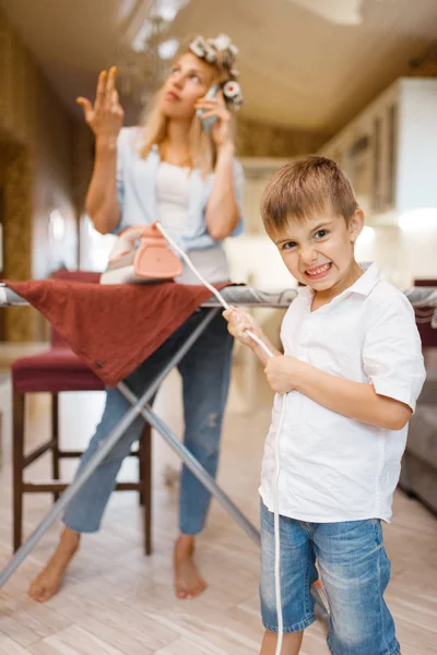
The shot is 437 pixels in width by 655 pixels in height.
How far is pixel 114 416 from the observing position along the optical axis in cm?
138

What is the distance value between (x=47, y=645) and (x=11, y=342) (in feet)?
17.6

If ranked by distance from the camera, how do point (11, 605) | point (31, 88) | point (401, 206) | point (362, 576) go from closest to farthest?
point (362, 576)
point (11, 605)
point (401, 206)
point (31, 88)

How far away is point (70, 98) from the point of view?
7.08 meters

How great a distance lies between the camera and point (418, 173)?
3762 mm

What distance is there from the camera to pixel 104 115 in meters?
1.25

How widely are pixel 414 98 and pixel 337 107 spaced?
1.89 m

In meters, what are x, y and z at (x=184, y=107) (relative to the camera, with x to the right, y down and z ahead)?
(-0.09, -0.56, 1.45)

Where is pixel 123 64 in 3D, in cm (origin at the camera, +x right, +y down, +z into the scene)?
(-84, -232, 505)

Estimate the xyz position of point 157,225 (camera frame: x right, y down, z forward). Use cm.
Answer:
(-13, -22, 124)

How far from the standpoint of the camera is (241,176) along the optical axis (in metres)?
1.53

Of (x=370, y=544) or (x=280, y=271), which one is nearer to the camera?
(x=370, y=544)

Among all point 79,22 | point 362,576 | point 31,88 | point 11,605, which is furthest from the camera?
point 31,88

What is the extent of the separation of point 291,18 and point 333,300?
150 inches

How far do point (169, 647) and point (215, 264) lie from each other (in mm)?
891

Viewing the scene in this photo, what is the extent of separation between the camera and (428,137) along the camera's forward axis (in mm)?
3652

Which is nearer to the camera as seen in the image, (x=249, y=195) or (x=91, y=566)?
(x=91, y=566)

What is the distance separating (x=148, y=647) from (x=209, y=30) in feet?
14.7

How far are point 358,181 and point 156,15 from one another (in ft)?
7.09

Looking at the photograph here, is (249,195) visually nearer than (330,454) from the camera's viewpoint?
No

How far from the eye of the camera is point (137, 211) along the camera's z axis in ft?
4.78

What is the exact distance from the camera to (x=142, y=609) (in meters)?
1.38

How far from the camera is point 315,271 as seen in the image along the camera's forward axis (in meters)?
0.86
